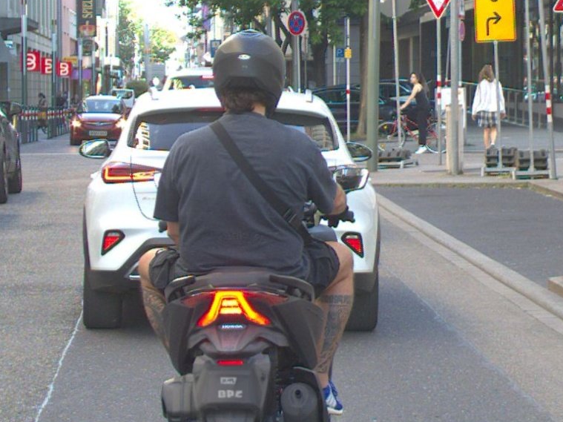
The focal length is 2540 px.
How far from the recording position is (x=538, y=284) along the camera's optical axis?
756 inches

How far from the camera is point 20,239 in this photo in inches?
954

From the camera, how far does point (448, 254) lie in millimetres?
22912

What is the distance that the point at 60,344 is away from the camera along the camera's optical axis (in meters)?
14.9

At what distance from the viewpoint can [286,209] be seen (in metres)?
8.76

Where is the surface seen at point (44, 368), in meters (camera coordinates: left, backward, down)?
(1.27, -13.65, 0.84)

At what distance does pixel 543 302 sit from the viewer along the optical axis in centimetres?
1823

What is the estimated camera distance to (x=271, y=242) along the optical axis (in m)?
8.76

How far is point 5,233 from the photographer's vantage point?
25759mm

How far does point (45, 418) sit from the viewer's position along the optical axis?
11.8 meters

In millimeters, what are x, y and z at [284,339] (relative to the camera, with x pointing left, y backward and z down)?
(-9, -8492, 424)
